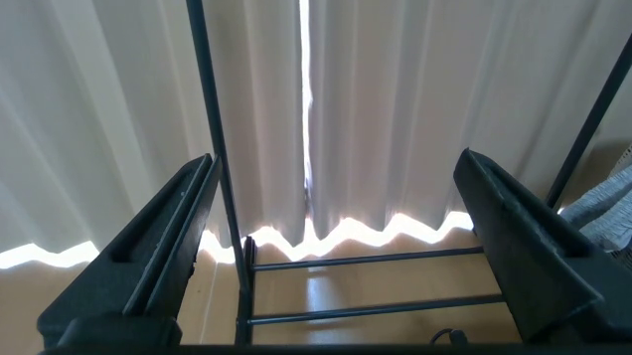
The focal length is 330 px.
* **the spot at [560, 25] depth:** 71.3 centimetres
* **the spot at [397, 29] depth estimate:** 67.7 centimetres
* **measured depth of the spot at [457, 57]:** 74.4 centimetres
